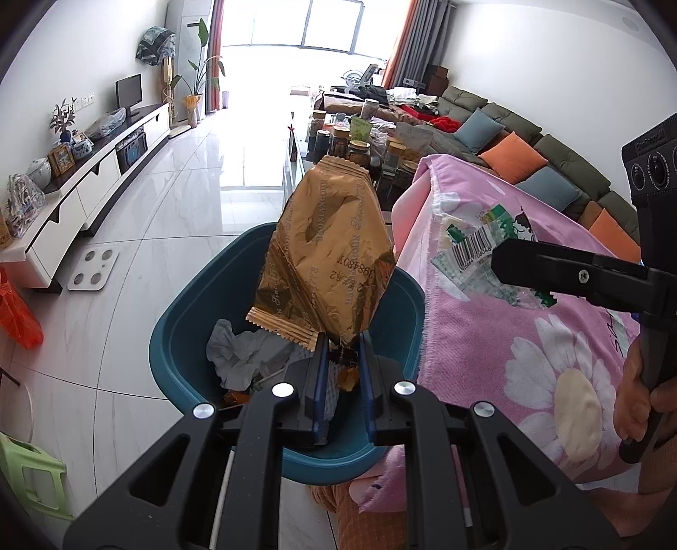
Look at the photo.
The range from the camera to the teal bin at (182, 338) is 16 cm.
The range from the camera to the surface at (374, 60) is 350 cm.
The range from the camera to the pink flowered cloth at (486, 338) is 14 cm.
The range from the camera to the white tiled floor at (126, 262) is 91 cm.
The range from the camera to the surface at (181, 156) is 169 cm.
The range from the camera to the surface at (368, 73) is 260 cm.
